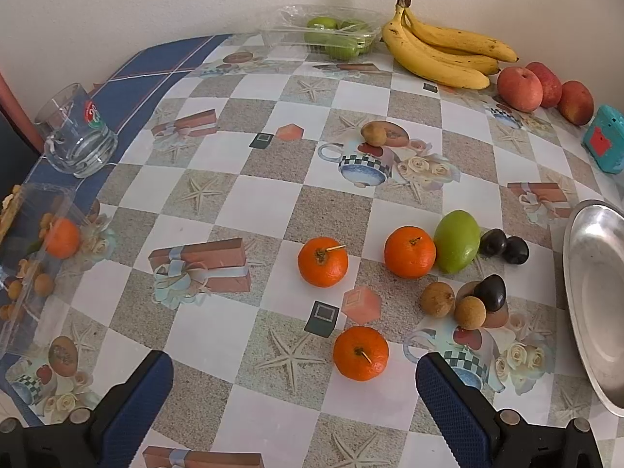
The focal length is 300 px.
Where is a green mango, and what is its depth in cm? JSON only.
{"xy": [456, 241], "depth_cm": 19.8}
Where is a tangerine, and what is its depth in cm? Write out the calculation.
Position in the image: (359, 352)
Edges: (360, 325), (360, 381)
Apparent size = 381 − 325 = 56 px
Real size ≈ 3.6 cm
Distance = focal length × real size ÷ apparent size = 300 × 3.6 ÷ 56 = 19.3 cm
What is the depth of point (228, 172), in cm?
28.9
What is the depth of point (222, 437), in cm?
18.8
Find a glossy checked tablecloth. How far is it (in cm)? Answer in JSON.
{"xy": [238, 196], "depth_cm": 27.5}
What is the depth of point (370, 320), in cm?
21.3
